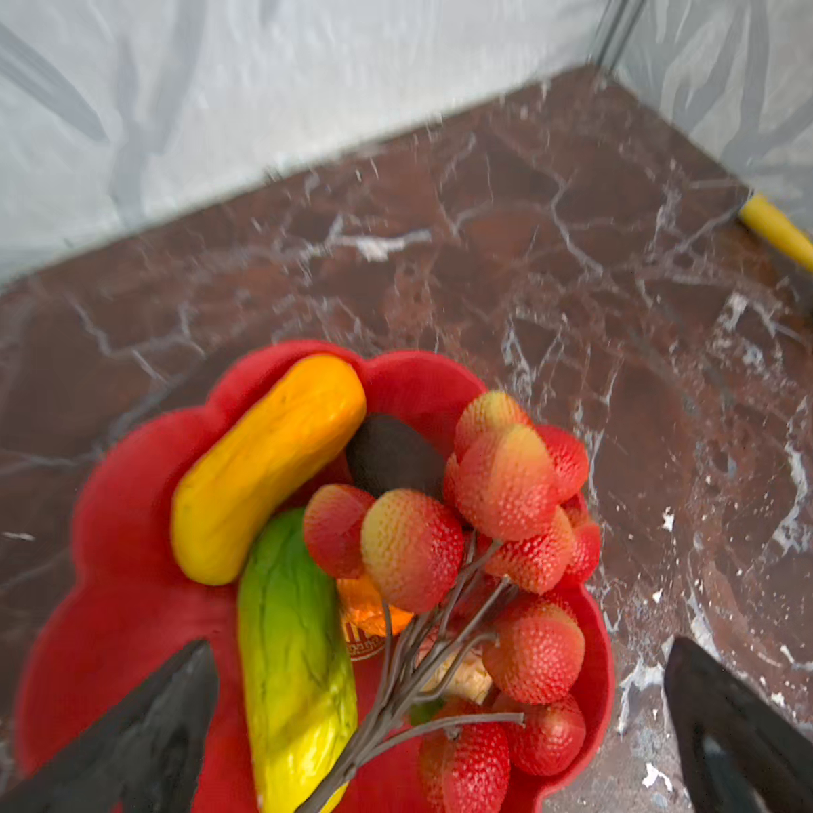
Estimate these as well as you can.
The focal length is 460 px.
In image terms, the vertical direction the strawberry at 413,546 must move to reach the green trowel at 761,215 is up.
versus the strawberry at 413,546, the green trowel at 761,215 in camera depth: farther
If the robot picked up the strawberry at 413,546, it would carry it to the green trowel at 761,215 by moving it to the right in the frame.
